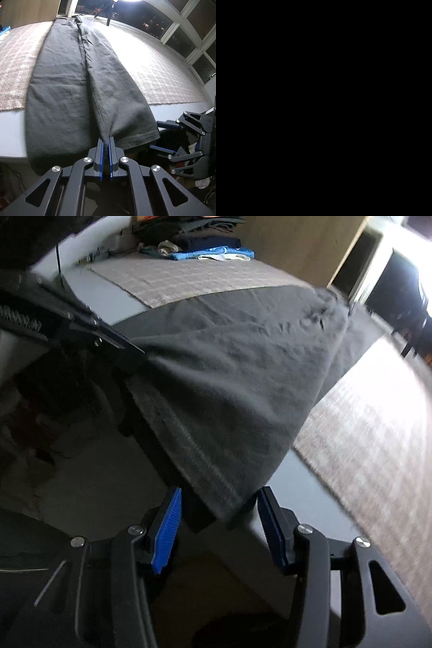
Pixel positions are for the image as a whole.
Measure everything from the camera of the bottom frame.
Of the garment @ (236,402) and the point at (130,322), the shallower in depth is the garment @ (236,402).
Of the point at (212,399) and the point at (221,286), the shallower in depth is the point at (212,399).
Of the point at (278,519) and the point at (240,466), the shallower in depth is the point at (278,519).
Of the point at (190,390) and the point at (364,296), the shallower in depth is the point at (190,390).
From the garment @ (236,402) to the point at (278,519) it is 91 millimetres.
